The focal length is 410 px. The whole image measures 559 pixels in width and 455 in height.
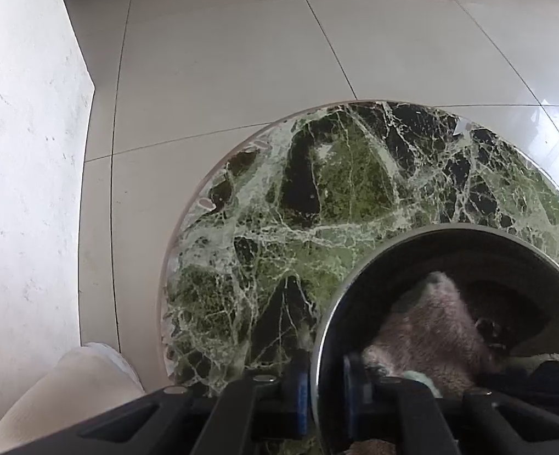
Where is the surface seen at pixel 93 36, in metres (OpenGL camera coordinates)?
(-0.647, 0.657, -1.184)

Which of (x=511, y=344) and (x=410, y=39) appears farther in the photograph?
(x=410, y=39)

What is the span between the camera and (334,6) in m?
1.254

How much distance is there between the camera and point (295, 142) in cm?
26.6

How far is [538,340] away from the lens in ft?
0.486

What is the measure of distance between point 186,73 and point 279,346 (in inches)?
40.21

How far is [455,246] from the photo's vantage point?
16.1 centimetres

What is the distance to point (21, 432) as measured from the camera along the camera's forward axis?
0.266m

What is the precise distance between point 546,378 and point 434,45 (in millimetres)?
1293

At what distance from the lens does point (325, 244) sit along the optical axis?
230 mm

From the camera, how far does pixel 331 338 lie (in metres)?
0.139

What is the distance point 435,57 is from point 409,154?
3.510 feet

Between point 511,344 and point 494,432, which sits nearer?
point 494,432

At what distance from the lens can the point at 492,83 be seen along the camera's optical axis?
3.573ft

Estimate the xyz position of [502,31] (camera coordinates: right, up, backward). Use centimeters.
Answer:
(82.0, 77.5, -126.1)

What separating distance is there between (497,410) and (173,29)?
1357 mm

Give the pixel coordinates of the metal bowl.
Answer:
[524,244]

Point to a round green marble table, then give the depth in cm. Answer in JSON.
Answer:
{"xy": [344, 196], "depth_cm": 24.7}

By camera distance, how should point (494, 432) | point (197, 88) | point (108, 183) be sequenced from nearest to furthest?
point (494, 432), point (108, 183), point (197, 88)
